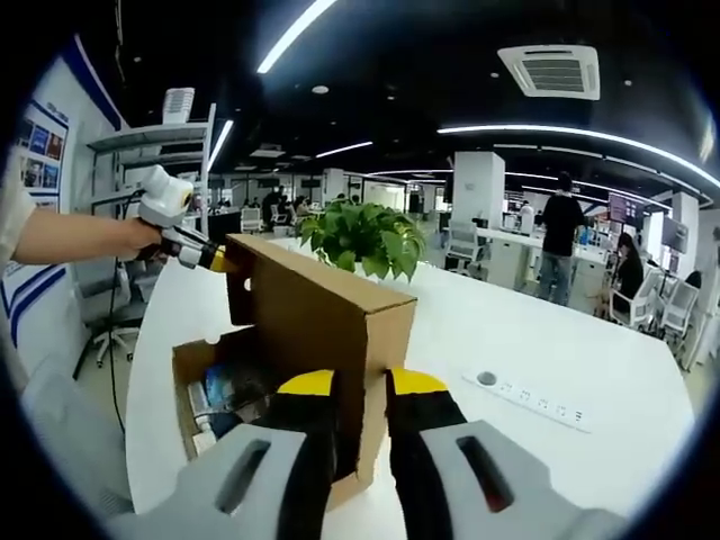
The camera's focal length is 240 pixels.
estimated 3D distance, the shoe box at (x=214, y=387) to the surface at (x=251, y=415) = 0.11 meters
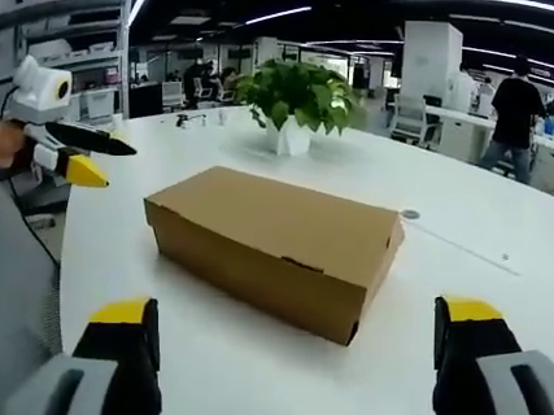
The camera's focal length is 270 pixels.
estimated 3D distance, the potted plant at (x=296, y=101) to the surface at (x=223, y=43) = 6.14 meters
